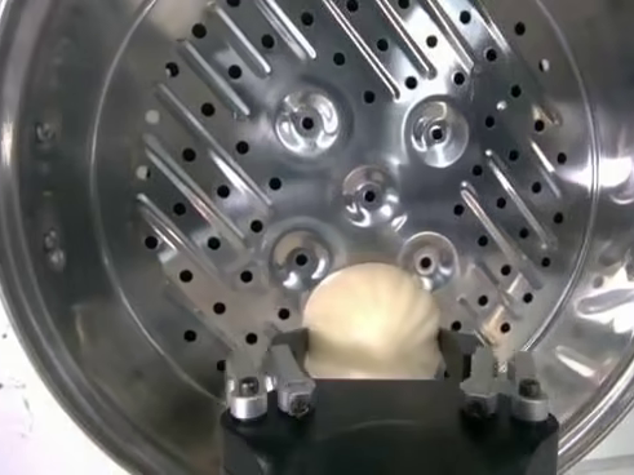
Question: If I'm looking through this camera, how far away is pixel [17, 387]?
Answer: around 380 millimeters

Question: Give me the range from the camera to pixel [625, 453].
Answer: around 461 millimeters

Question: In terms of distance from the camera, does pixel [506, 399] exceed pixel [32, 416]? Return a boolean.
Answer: false

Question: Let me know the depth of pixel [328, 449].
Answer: around 128 millimeters

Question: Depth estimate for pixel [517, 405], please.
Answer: around 142 millimeters

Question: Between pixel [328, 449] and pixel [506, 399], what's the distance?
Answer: around 71 millimeters

